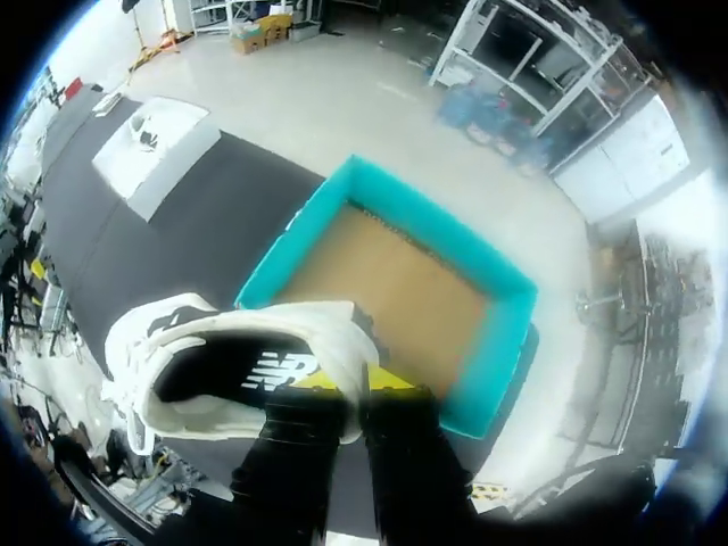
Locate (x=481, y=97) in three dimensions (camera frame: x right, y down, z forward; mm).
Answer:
(1035, -1481, 1374)

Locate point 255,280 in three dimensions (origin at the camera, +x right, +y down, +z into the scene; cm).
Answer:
(-12.8, 0.6, 28.5)

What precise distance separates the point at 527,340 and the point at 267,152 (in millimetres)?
802

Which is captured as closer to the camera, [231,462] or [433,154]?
[231,462]

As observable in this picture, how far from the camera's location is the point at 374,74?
1764 mm

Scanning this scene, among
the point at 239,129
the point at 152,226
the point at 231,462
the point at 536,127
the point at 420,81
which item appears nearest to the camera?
the point at 231,462

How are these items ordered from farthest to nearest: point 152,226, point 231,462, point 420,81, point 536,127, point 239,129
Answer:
1. point 420,81
2. point 536,127
3. point 239,129
4. point 152,226
5. point 231,462

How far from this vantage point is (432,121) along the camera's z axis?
5.495 ft

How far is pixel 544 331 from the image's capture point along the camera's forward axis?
1.374 metres

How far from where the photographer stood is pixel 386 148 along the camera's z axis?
1.509 metres

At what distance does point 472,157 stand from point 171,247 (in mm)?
2044

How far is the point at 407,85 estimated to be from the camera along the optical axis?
70.07 inches

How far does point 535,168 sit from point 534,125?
52.9 centimetres

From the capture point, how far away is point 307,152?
1.407 meters

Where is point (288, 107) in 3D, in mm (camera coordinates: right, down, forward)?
(-538, -1325, 1496)

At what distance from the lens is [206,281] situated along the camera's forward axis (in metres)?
0.411

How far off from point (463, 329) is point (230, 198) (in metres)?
0.576

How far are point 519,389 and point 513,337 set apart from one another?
0.249 m

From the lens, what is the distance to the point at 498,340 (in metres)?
0.381

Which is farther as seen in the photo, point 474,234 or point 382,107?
point 382,107

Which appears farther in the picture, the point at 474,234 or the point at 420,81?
the point at 420,81

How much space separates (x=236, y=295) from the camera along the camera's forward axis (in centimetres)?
41.6

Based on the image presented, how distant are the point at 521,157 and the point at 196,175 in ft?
7.639
